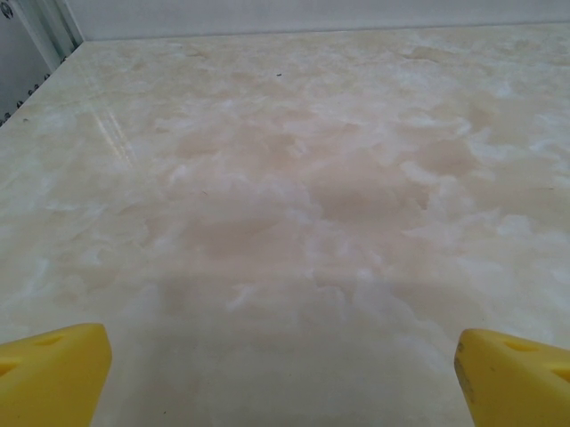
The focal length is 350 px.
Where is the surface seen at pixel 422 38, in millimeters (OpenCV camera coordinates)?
(141, -174, 340)

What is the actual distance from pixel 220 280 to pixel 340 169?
0.107 metres

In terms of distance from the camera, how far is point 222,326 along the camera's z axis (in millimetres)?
167

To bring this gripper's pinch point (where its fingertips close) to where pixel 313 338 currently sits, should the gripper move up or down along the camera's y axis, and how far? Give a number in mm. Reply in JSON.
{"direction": "down", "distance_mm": 22}

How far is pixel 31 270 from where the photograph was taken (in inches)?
7.72

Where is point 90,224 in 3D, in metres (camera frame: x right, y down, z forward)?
(-0.117, 0.005, 0.216)

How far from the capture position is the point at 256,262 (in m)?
0.188

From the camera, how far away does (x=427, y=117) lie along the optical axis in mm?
259

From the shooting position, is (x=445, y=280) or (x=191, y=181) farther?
(x=191, y=181)

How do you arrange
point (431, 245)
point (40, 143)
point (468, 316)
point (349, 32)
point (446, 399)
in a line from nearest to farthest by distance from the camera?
point (446, 399), point (468, 316), point (431, 245), point (40, 143), point (349, 32)

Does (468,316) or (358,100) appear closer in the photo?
(468,316)

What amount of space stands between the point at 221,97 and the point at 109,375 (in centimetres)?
22.5

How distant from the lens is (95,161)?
254mm

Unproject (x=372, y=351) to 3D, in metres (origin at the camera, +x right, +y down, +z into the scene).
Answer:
(0.041, 0.060, 0.154)

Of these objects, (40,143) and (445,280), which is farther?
(40,143)

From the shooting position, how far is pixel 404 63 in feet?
1.021

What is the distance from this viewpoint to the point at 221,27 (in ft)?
1.297

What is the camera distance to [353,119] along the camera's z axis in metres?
0.264

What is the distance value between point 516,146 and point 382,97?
0.102 m

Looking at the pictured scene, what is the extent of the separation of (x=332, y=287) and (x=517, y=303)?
8.7cm

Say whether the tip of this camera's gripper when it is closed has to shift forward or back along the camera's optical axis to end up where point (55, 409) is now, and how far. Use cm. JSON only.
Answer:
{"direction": "back", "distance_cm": 2.0}

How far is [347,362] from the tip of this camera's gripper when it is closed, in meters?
0.072

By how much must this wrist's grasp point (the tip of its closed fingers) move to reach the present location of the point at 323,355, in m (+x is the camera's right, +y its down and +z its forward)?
(0.019, 0.027, 0.061)

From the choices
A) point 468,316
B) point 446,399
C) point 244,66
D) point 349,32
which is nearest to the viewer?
point 446,399

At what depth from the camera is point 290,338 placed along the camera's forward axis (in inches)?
6.33

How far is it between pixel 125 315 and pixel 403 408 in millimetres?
135

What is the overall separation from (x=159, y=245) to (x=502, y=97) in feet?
0.898
